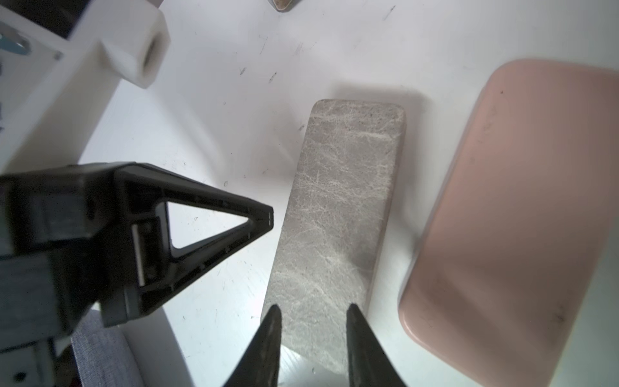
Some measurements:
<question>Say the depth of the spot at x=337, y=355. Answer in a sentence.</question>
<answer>The spot at x=337, y=355 is at a depth of 12.8 cm.</answer>
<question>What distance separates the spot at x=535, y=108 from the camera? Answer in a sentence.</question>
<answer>The spot at x=535, y=108 sits 11.6 cm from the camera.</answer>
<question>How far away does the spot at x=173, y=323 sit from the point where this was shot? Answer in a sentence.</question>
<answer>The spot at x=173, y=323 lies at roughly 21.5 cm from the camera.</answer>
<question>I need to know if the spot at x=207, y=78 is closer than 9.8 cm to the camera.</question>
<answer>no</answer>
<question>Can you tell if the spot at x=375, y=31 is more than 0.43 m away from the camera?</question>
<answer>no</answer>
